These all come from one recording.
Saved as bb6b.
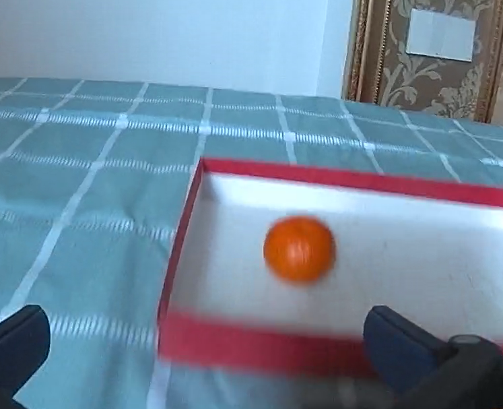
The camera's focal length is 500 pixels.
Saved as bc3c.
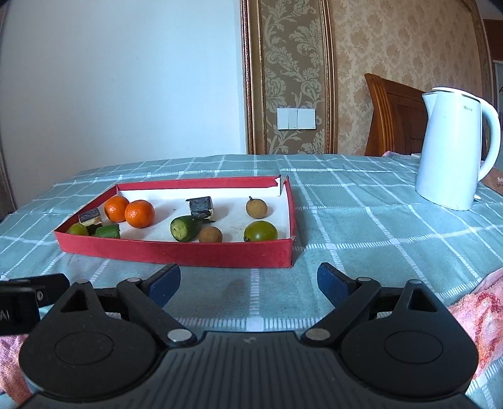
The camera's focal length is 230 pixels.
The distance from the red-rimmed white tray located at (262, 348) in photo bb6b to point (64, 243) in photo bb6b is 16.1 centimetres.
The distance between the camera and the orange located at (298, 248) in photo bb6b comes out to 28.6 centimetres.
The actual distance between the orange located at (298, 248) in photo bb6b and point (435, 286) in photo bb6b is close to 10.6 centimetres.
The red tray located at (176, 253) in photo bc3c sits 22.7 centimetres from the camera.
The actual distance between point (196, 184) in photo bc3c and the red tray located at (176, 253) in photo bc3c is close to 19.1 centimetres.
